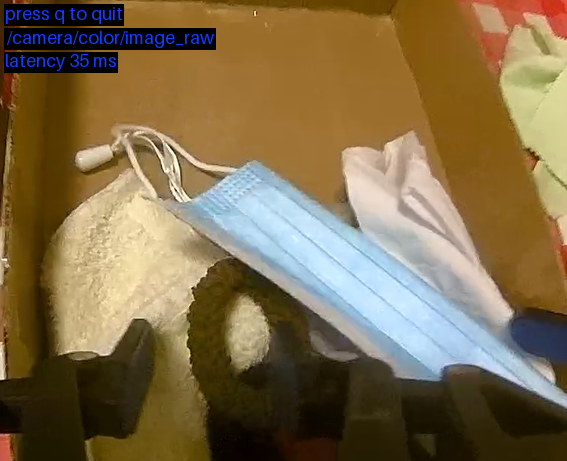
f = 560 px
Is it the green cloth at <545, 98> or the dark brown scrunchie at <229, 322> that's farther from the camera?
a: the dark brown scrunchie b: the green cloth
b

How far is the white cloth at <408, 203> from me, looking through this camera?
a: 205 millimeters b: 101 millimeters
a

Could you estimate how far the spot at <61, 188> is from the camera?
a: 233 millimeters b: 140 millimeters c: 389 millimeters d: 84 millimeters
a

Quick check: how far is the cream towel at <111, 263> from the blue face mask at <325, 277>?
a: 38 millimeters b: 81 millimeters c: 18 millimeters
b

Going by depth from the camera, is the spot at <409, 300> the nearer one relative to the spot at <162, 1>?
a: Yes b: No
a

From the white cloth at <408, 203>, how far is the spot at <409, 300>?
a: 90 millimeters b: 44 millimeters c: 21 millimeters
b

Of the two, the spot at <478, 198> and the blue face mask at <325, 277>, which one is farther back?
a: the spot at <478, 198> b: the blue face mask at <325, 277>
a

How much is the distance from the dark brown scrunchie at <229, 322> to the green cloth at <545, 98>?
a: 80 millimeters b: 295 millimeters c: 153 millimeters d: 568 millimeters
b

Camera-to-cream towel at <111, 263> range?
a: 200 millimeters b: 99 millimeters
a

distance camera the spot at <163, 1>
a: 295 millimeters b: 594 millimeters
a

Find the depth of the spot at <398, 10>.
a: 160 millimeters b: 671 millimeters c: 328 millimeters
c

